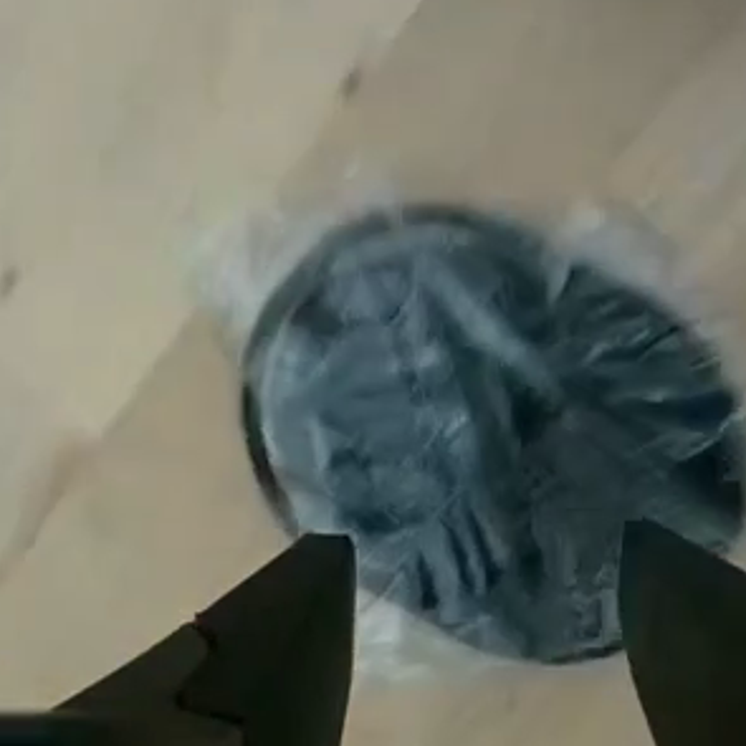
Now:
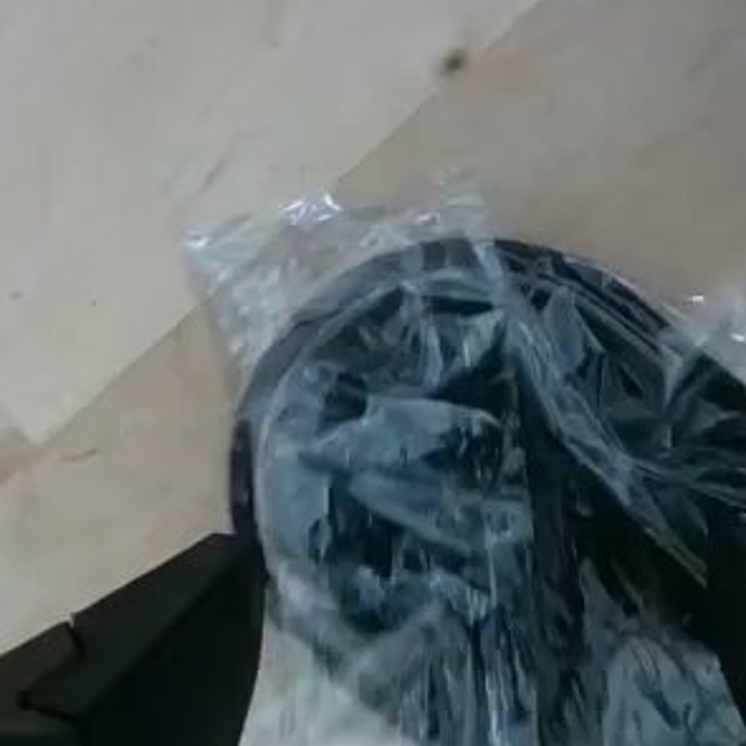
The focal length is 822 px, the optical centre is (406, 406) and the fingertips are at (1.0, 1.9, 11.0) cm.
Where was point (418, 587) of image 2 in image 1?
[392, 480]
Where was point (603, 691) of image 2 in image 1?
[552, 542]
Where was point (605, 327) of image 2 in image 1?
[500, 256]
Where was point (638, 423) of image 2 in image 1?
[541, 325]
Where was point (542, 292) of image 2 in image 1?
[445, 243]
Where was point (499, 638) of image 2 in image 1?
[465, 515]
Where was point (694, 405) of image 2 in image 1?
[579, 301]
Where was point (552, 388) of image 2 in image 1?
[467, 313]
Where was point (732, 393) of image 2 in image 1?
[608, 285]
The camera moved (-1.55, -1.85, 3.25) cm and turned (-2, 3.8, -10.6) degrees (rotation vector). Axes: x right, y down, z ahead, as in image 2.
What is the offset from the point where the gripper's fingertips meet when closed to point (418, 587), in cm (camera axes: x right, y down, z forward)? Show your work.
In image 1: (392, 480)
Lens distortion: small
Corrected for the turn = (392, 480) rotated by (2, -3.8, 10.6) degrees = (327, 443)
Parallax in y = 443 - 587 = -144 px
Pixels from centre = 443 - 406 = 37 px
Depth = (focal length × move down - pixels from centre × move ahead) / parallax = (822 × (-1.85) - 37 × 3.25) / (-144) = (-1520.7 - 120.25) / (-144) = -1640.95 / (-144) = 11.4 cm
Right of the camera = (x - centre x) × depth / focal length = (418 - 406) × 11.4 / 822 = 0.2 cm
Down from the camera = (y - centre y) × depth / focal length = (587 - 406) × 11.4 / 822 = 2.5 cm
From the fingertips = (right, down, depth) - fingertips = (0.2, 2.5, 11.4) - (1.0, 1.9, 11.0) = (-0.8, 0.6, 0.4) cm
Is that point where the fingertips would close? yes
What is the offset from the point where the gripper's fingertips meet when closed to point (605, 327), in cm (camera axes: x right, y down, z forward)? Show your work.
In image 1: (500, 256)
Lens distortion: small
Corrected for the turn = (500, 256) rotated by (2, -3.8, 10.6) degrees = (474, 242)
Parallax in x = 474 - 605 = -131 px
Pixels from centre = 474 - 406 = 68 px
Depth = (focal length × move right - pixels from centre × move ahead) / parallax = (822 × (-1.55) - 68 × 3.25) / (-131) = (-1274.1 - 221) / (-131) = -1495.1 / (-131) = 11.4 cm
Right of the camera = (x - centre x) × depth / focal length = (605 - 406) × 11.4 / 822 = 2.8 cm
Down from the camera = (y - centre y) × depth / focal length = (327 - 406) × 11.4 / 822 = -1.1 cm
From the fingertips = (right, down, depth) - fingertips = (2.8, -1.1, 11.4) - (1.0, 1.9, 11.0) = (1.8, -3.0, 0.4) cm
Is that point where the fingertips would close? no
